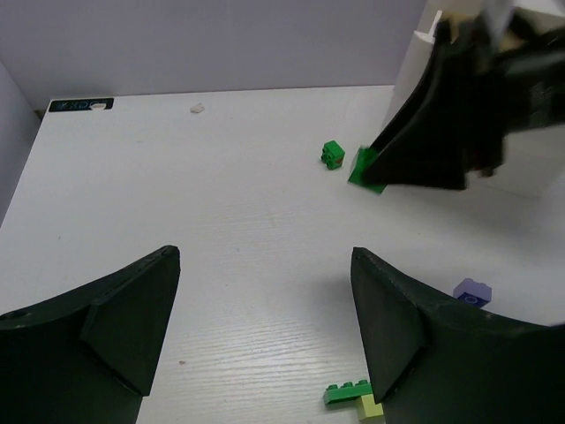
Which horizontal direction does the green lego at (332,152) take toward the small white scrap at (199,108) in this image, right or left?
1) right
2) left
2)
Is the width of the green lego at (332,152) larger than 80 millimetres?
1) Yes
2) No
2)
